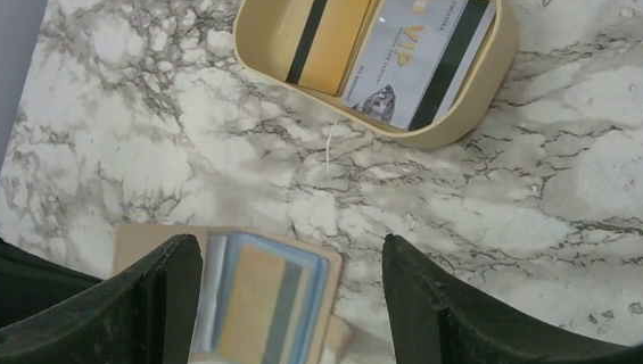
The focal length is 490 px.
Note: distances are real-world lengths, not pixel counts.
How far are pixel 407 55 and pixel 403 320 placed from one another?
223 mm

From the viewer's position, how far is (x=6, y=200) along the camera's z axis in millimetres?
643

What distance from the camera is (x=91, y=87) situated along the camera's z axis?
1.813ft

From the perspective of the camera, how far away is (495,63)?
0.840ft

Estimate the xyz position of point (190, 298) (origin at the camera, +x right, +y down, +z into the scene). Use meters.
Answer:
(-0.036, 0.032, 0.133)

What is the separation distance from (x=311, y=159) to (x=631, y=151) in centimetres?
19.3

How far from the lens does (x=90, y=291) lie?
9.7cm

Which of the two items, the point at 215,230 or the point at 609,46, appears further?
the point at 215,230

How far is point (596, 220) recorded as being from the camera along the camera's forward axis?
0.244m

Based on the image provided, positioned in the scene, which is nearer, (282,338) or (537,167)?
(537,167)

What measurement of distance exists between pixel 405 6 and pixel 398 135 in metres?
0.098

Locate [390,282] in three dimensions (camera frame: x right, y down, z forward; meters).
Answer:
(0.018, 0.027, 0.132)

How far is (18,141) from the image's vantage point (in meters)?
0.647

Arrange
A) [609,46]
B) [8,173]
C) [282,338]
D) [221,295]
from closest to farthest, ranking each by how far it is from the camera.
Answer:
1. [609,46]
2. [282,338]
3. [221,295]
4. [8,173]

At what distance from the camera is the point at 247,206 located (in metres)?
0.382

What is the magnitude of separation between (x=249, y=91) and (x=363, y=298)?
19.1 centimetres

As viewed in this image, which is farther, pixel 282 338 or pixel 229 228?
pixel 229 228

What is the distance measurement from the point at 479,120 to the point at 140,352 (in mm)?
229

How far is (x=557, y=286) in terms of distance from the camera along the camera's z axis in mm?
250

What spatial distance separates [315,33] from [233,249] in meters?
0.174

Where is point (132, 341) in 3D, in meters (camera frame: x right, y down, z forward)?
(-0.035, 0.030, 0.091)

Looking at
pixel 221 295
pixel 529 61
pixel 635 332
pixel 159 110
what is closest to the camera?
pixel 635 332

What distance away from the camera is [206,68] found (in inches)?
17.19
